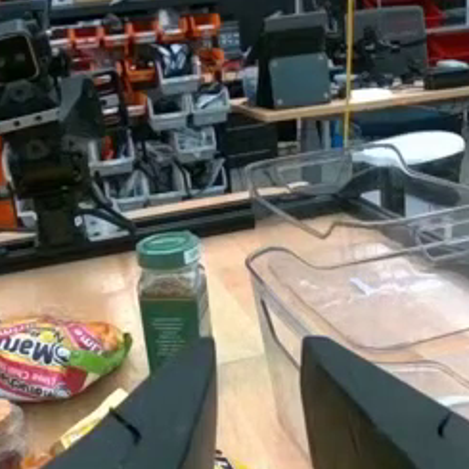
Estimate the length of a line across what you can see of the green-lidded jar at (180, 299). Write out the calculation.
Actual size: about 4.6 cm
Endpoints: (140, 303), (207, 297)
Size in pixels = sqrt((207 - 140)^2 + (303 - 297)^2) = 67 px
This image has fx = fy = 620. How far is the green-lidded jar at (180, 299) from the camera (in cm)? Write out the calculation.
Depth = focal length * actual size / size in pixels = 620 * 4.6 / 67 = 42.6 cm
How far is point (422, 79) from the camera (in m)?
2.701
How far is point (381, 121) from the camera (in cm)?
263.1
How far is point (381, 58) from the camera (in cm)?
278.0
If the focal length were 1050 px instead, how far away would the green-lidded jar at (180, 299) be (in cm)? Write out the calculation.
Depth = focal length * actual size / size in pixels = 1050 * 4.6 / 67 = 72.1 cm
